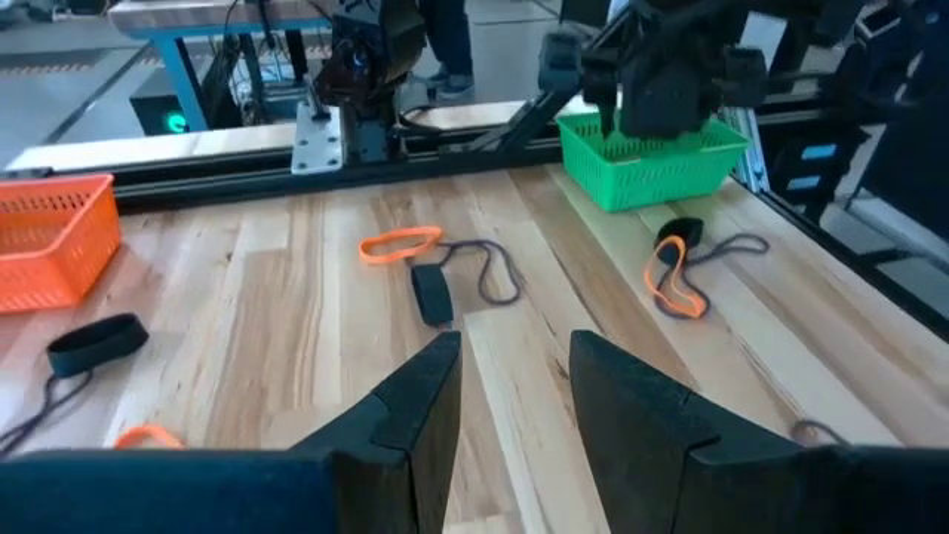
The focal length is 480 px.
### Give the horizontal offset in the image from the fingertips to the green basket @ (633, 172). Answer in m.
Right 0.125 meters.

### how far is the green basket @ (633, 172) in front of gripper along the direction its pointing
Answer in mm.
327 millimeters.

